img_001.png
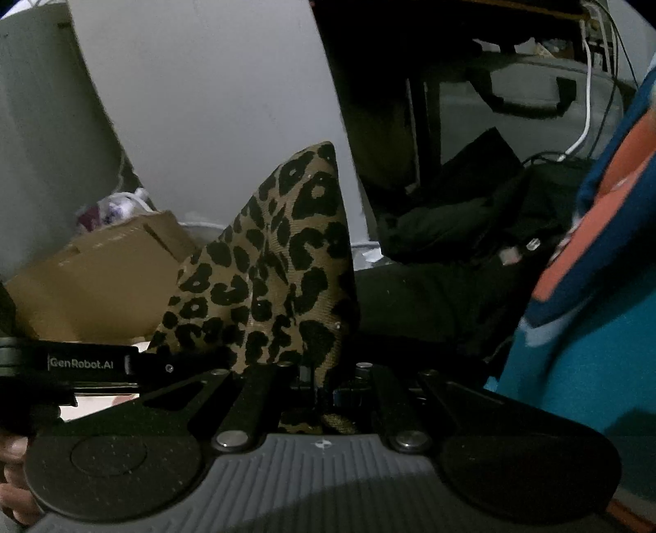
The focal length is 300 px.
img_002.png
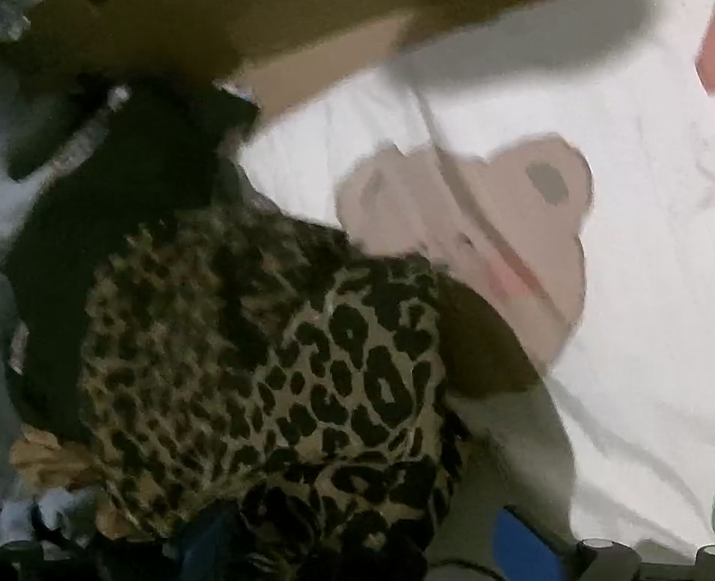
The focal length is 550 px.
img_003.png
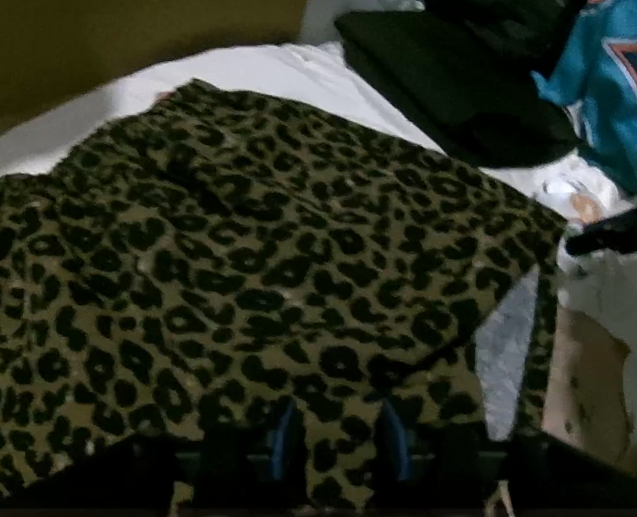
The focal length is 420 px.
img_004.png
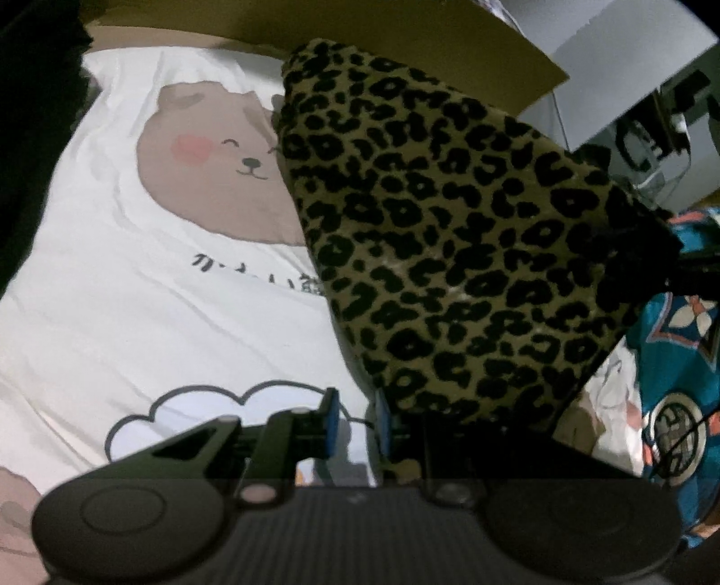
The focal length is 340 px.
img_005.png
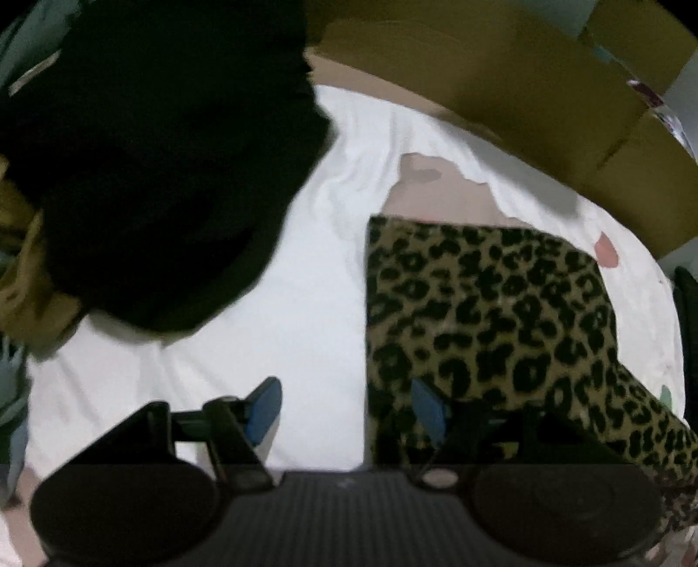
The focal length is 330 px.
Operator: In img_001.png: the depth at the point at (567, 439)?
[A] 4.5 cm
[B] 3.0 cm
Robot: A
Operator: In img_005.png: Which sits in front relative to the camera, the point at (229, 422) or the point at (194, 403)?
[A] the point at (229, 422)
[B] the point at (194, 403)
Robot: A
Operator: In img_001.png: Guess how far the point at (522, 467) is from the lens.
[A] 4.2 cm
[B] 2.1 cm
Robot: A
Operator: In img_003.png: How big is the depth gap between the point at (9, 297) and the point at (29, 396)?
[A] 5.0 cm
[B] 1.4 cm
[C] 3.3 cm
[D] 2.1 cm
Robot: C
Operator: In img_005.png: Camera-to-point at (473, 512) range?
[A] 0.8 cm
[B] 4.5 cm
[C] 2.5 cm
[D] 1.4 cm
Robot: B
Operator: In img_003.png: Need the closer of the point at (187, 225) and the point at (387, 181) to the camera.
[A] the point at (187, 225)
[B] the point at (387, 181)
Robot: A
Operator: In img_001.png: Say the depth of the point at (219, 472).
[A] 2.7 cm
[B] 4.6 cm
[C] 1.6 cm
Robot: B
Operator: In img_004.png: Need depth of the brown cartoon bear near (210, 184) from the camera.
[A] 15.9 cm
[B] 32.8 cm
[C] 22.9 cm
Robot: C
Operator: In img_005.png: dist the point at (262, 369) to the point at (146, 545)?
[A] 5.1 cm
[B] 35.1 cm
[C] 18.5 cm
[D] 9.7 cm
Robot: C
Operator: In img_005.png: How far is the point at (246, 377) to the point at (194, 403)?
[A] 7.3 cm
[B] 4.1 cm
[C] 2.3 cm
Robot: B
